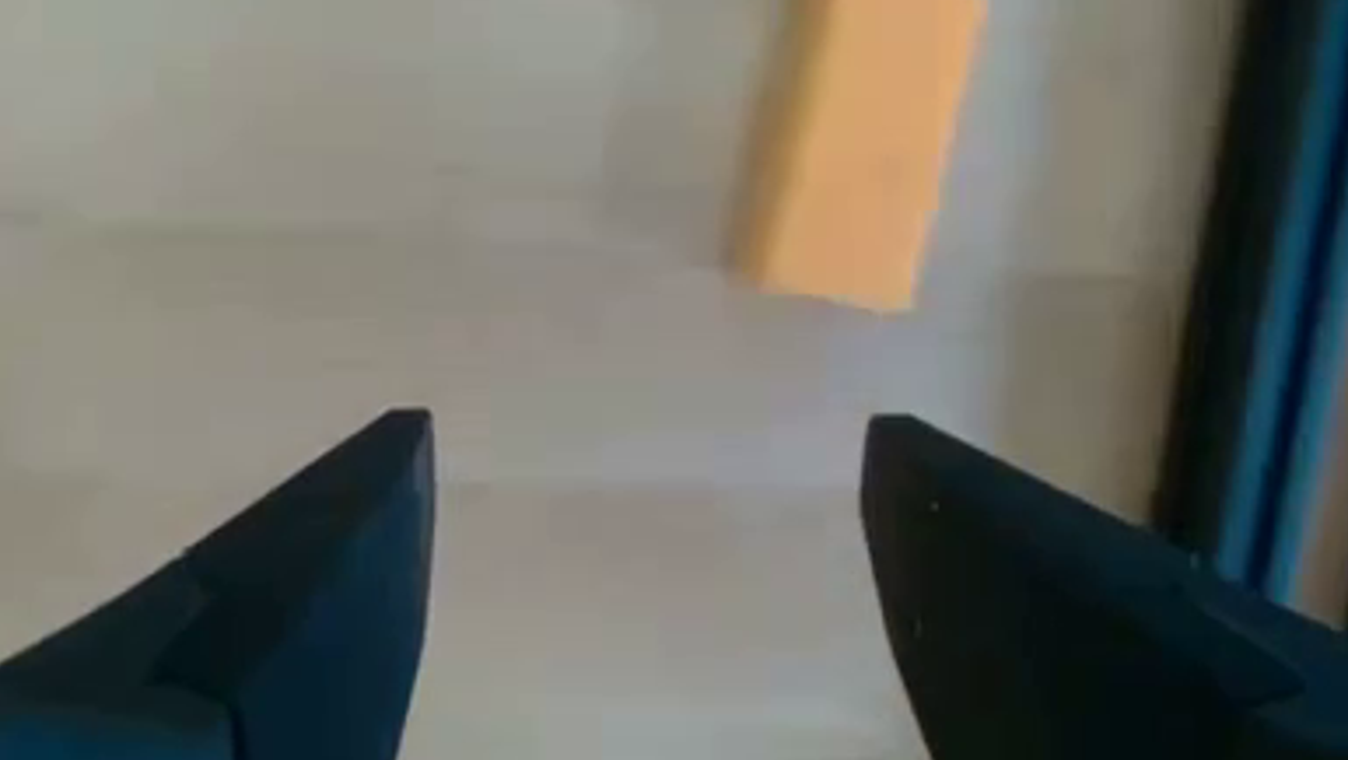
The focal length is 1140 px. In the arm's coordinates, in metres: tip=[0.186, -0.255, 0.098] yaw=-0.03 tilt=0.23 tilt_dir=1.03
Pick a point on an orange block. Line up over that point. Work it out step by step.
Orange block: pixel (852, 138)
Going straight down, the gripper lands at: (538, 279)
Gap right in the image ≈ 0.055 m
Gap up in the image ≈ 0.028 m
Image right, in the arm's axes = (cos(yaw), sin(yaw)) = (cos(-0.03), sin(-0.03)) = (1.000, -0.030)
Image up, in the arm's axes = (-sin(yaw), cos(yaw)) = (0.030, 1.000)
Move = gap right × image right + gap up × image up = 0.055 × (1.000, -0.030) + 0.028 × (0.030, 1.000) = (0.056, 0.026) m
Goal = tip + move = (0.186, -0.255) + (0.056, 0.026) = (0.242, -0.229) m
Length of the move = √(0.056² + 0.026²) = 0.062 m
Lined up already (within 0.02 m)? 0.062 ≥ 0.02, so no
